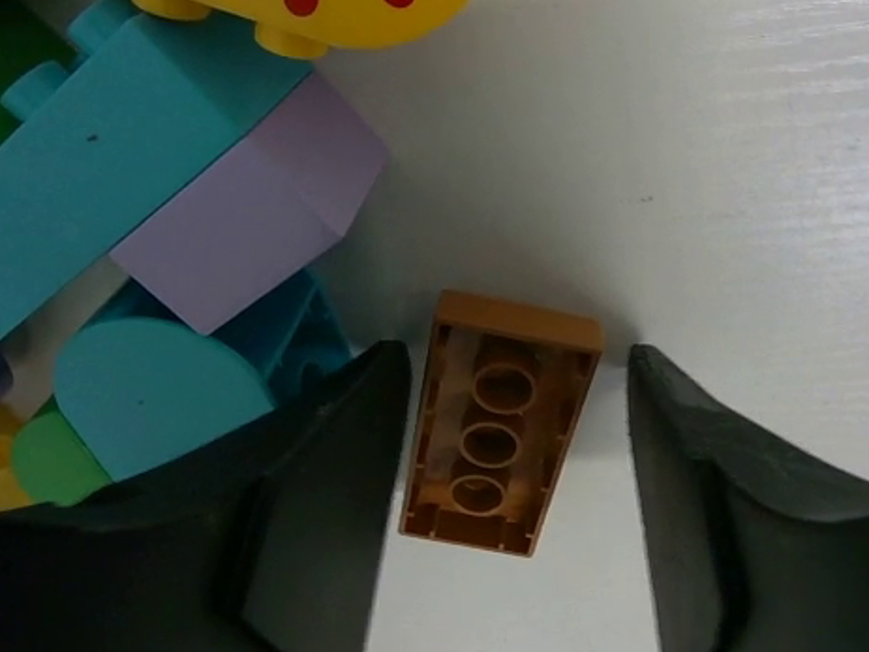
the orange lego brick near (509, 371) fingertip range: 0.003m
